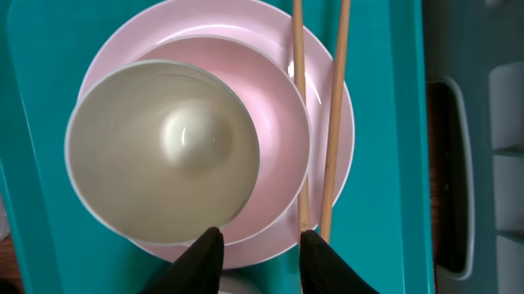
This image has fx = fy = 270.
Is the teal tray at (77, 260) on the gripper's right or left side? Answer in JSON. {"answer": "left"}
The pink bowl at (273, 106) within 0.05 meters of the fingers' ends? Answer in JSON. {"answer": false}
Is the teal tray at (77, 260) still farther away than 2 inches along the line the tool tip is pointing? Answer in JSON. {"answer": true}
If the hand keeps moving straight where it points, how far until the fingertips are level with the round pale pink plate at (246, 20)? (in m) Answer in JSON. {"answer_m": 0.125}
